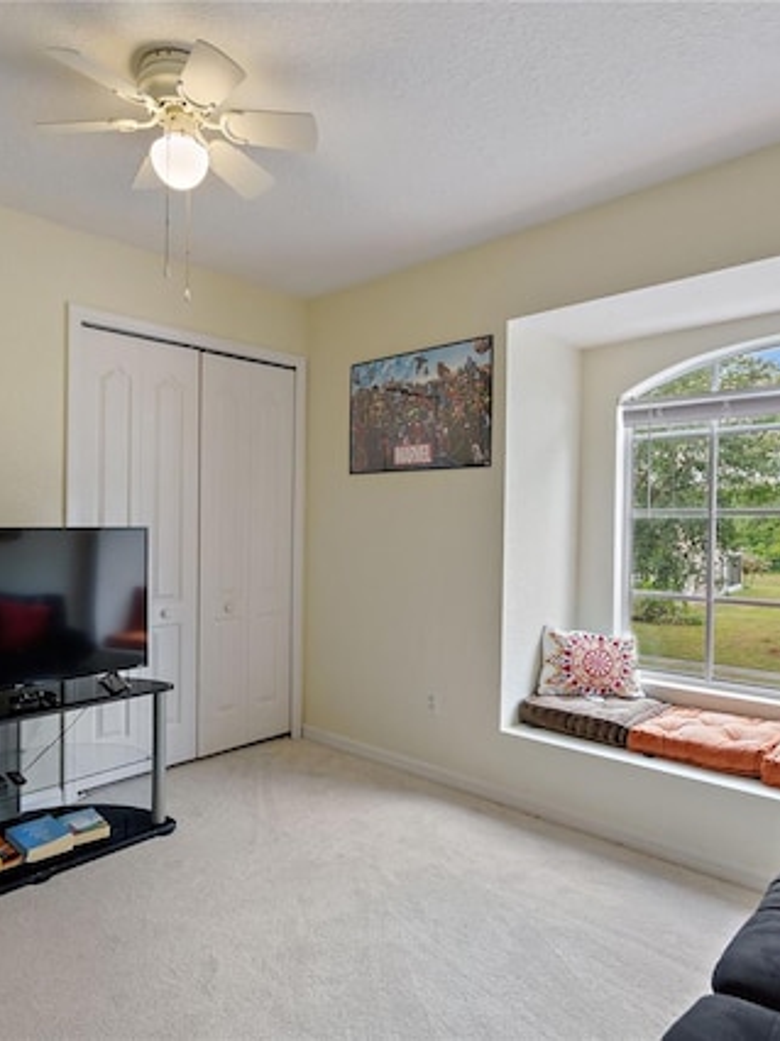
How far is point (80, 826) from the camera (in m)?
2.699
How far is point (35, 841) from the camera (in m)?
2.577
